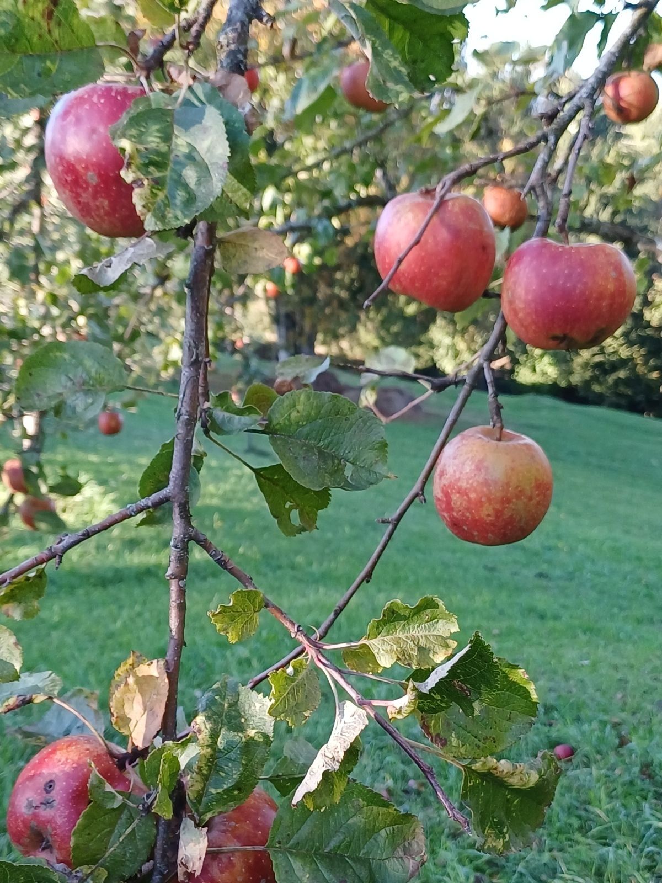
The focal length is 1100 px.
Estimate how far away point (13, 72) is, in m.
0.492
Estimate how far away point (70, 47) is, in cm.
50.6
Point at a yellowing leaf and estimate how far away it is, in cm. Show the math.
Location: (139, 698)
Edges: (136, 746), (139, 653)
Span in the image = sqrt((139 - 136)^2 + (746 - 653)^2) = 93 px
Real span: about 4.2 cm
Distance from the camera = focal length * real span / span in the image = 1100 * 4.2 / 93 = 49.7 cm
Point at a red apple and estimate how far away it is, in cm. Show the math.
Location: (92, 157)
Edges: (84, 86), (105, 235)
Span in the image = sqrt((105 - 84)^2 + (235 - 86)^2) = 150 px
Real span: about 7.9 cm
Distance from the camera = focal length * real span / span in the image = 1100 * 7.9 / 150 = 57.9 cm
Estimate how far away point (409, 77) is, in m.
0.543
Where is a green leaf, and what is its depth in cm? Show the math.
Location: (228, 747)
Edges: (203, 823), (242, 687)
Span in the image = sqrt((242 - 203)^2 + (823 - 687)^2) = 141 px
Real span: about 6.0 cm
Distance from the camera = focal length * real span / span in the image = 1100 * 6.0 / 141 = 46.8 cm
